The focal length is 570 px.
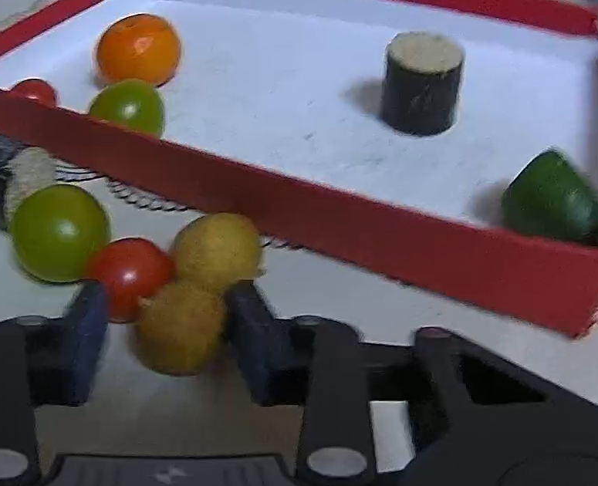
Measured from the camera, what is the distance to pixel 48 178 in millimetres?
204

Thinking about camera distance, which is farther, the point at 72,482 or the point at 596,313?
the point at 596,313

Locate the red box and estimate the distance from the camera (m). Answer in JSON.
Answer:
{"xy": [330, 198], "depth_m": 0.173}

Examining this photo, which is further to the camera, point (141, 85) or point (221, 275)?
point (141, 85)

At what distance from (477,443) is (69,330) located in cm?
7.1

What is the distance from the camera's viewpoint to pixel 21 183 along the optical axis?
0.628ft

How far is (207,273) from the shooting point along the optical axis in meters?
0.170

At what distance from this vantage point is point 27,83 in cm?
24.6

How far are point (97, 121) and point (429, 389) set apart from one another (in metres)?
0.168

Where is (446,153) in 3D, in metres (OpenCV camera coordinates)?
(0.063, -0.035, 0.237)

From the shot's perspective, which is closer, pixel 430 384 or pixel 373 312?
pixel 430 384

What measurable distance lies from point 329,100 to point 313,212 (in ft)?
0.347

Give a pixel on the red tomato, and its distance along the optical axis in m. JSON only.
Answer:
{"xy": [130, 271], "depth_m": 0.167}

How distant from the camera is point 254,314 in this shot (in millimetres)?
116

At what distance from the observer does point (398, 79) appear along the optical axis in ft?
0.759

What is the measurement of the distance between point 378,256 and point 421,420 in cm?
10.1

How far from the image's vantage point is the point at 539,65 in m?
0.286

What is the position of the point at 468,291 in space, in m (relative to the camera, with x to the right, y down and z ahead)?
(0.053, 0.016, 0.175)

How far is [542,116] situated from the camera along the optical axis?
25.3 centimetres
